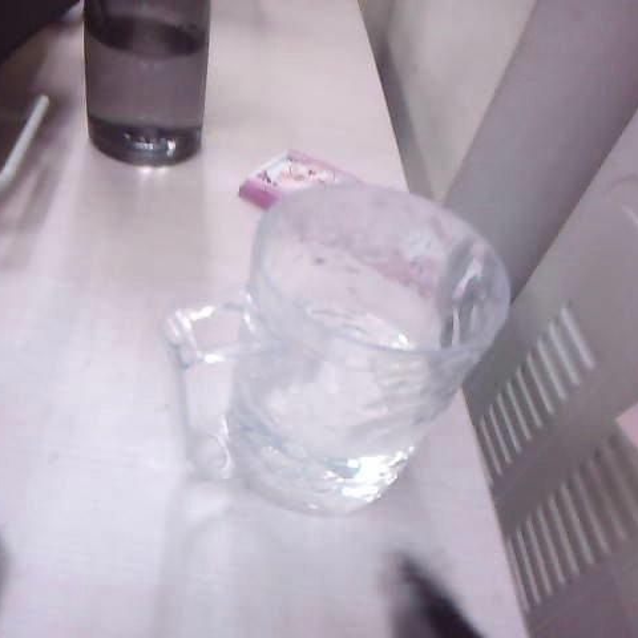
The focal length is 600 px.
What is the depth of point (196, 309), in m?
0.280
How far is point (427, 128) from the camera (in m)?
0.468
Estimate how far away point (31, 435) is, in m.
0.232
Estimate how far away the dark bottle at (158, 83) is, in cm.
34.0
